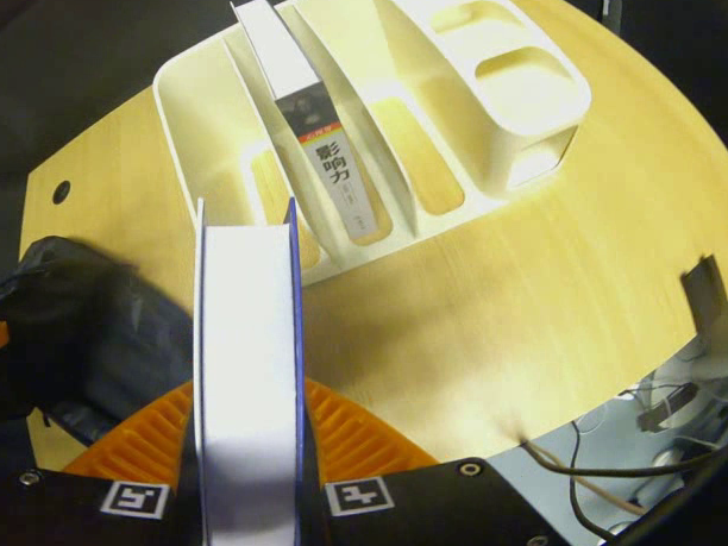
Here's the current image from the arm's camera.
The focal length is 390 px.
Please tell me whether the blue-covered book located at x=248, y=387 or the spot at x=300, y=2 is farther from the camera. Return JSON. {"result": "spot at x=300, y=2"}
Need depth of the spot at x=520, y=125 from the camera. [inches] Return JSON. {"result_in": 10.2}
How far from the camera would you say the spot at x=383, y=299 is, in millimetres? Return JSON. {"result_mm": 389}
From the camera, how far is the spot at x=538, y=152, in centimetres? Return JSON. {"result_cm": 33.1}
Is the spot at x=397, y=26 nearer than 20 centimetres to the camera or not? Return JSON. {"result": false}
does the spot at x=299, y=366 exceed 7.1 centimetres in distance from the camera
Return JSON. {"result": true}
